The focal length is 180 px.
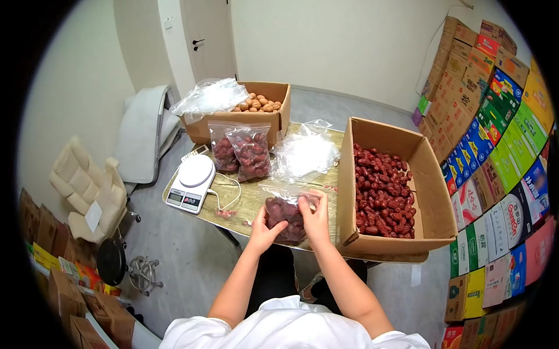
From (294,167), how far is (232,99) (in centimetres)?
35.6

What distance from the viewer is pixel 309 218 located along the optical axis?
0.37 m

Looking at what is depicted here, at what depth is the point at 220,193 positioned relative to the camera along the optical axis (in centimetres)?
57.2

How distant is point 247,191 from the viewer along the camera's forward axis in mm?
580

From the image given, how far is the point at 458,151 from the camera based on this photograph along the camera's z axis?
115.4 centimetres

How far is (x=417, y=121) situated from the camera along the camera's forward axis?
208.1 cm

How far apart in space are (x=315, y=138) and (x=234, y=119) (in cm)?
31.2

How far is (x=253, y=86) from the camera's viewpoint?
2.250 feet

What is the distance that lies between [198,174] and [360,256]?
0.59 m

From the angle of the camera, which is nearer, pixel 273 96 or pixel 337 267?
pixel 337 267

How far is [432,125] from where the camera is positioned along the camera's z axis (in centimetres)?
165.6

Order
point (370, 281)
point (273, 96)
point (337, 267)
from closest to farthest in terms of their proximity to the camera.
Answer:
point (337, 267), point (273, 96), point (370, 281)

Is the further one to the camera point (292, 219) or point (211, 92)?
point (211, 92)

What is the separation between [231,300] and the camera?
0.33 m

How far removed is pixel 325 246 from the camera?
13.71 inches

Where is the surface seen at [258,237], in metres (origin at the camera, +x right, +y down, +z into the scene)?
(-0.071, 0.144, 0.399)

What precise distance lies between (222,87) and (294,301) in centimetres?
84.6

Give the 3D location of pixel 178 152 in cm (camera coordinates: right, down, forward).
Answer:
(-126.6, -27.7, 176.5)

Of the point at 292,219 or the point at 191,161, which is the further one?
the point at 191,161

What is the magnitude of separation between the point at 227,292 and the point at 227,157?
0.41 meters

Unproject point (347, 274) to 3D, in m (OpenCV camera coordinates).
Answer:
(0.122, 0.205, 0.318)

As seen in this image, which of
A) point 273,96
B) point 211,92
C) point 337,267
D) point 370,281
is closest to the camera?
point 337,267

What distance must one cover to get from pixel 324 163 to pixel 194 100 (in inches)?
21.52
